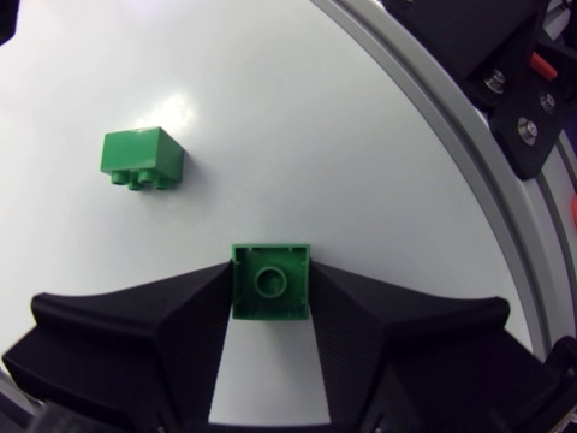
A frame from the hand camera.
Q: Tell which is farther away: pixel (242, 241) or pixel (254, 295). Answer in JSON.
A: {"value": "pixel (242, 241)"}
Q: Measure how far pixel (333, 313) and pixel (220, 75) are from each other. (Unit: cm) Answer in JSON.
A: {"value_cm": 13.7}
Q: Going by depth from the camera, is pixel (378, 193) the nearer one relative to pixel (333, 313)? Answer in JSON.
A: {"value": false}
Q: Give me the depth of pixel (301, 22). (Unit: cm) Answer in JSON.
A: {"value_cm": 14.3}
Q: Can you tell how far pixel (436, 223) is from the camera? (Unit: cm) Answer in JSON.
A: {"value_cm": 13.4}
Q: Determine the distance from pixel (254, 295) to pixel (242, 241). (Unit: cm) Answer in JSON.
A: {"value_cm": 3.1}
